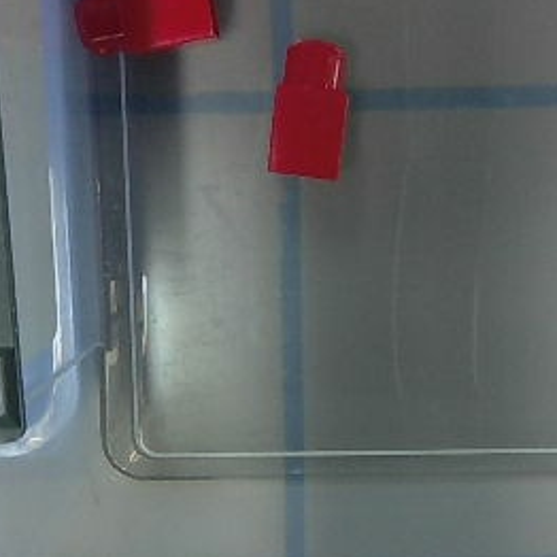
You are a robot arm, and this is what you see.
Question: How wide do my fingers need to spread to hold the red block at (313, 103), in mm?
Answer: 32 millimeters

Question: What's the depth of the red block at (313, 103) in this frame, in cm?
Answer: 41.7 centimeters

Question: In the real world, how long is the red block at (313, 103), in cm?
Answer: 5.8 centimeters

